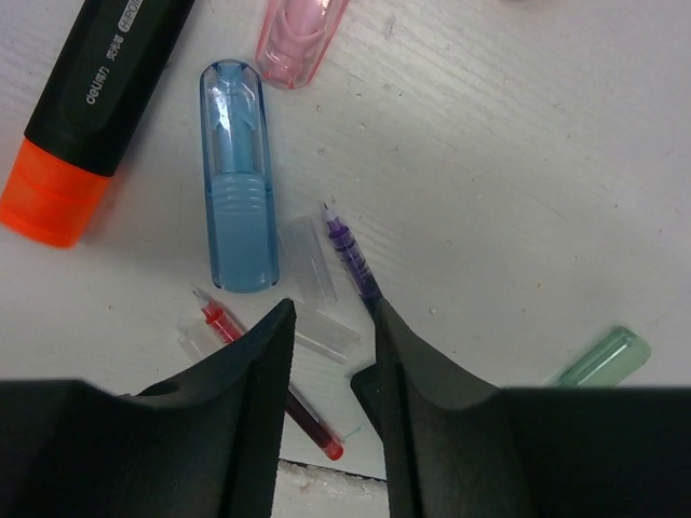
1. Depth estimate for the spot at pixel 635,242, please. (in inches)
Estimated at 8 inches.
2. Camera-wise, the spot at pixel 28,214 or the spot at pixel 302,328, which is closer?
That's the spot at pixel 28,214.
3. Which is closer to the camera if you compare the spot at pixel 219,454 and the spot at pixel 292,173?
The spot at pixel 219,454 is closer.
